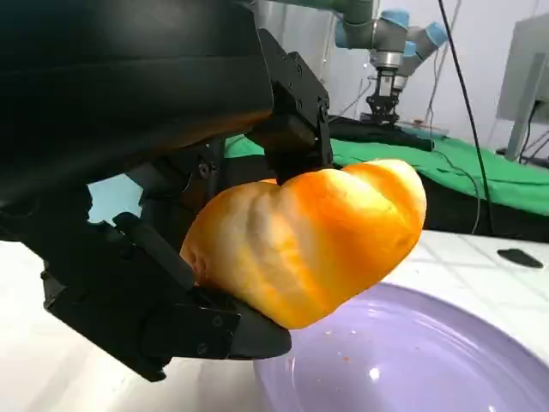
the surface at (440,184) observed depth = 21.1in
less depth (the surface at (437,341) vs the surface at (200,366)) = the surface at (200,366)
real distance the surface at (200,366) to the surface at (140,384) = 1.5in
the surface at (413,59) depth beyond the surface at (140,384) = 30.2in
